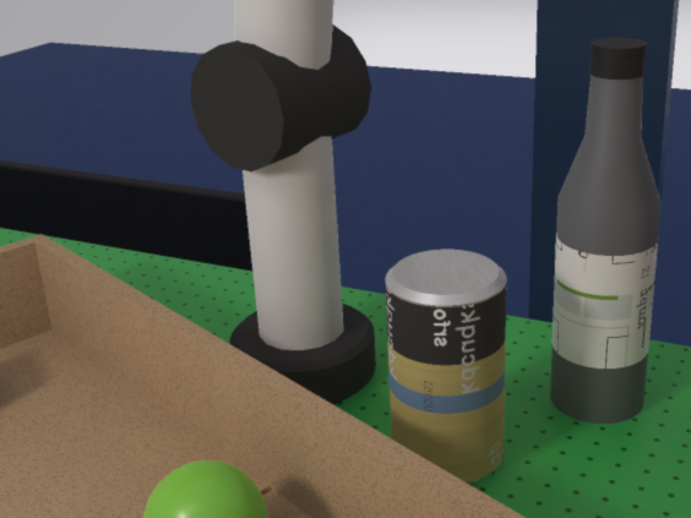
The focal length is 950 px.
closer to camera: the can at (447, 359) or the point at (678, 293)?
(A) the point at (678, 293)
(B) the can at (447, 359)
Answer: (B)
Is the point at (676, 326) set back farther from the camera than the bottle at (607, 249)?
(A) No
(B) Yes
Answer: (B)
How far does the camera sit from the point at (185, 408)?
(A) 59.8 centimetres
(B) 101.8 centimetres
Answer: (A)
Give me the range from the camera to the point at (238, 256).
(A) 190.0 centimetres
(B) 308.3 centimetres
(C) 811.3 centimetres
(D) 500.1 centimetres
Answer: (A)
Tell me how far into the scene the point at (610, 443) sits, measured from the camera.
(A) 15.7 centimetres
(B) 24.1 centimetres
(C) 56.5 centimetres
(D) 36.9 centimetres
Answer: (C)
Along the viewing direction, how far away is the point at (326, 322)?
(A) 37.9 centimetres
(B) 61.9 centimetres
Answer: (B)
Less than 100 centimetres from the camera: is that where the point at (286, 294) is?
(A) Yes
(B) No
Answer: (A)
